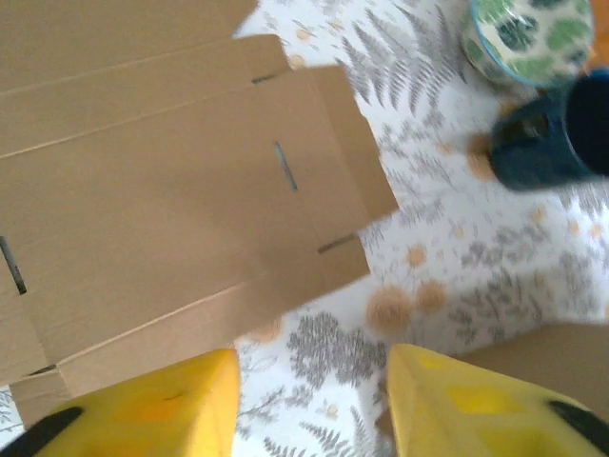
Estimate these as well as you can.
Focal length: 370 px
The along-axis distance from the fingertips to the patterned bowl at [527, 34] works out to 32.7 cm.
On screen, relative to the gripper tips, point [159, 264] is higher.
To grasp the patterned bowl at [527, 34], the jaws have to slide right.
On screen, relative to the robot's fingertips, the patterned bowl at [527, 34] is higher.
